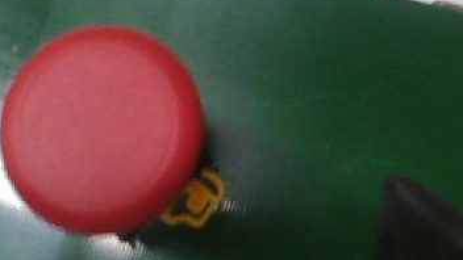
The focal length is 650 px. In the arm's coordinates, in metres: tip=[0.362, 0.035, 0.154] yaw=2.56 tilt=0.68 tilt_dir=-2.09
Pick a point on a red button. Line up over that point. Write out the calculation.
Red button: at (101, 129)
Spot straight below the gripper: (183, 249)
Offset right in the picture: about -0.011 m
Offset up in the picture: about 0.018 m
Picture right, in the arm's axes = (cos(yaw), sin(yaw)) = (cos(2.56), sin(2.56)) = (-0.836, 0.549)
Picture up, in the arm's axes = (-sin(yaw), cos(yaw)) = (-0.549, -0.836)
Move = offset right * picture right + offset up * picture up = -0.011 * (-0.836, 0.549) + 0.018 * (-0.549, -0.836) = (-0.001, -0.021) m
Target = tip + move = (0.362, 0.035) + (-0.001, -0.021) = (0.361, 0.014) m
Length of the move = sqrt((-0.001)^2 + (-0.021)^2) = 0.021 m
Lined up before moving (within 0.02 m)? 0.021 >= 0.02, so no
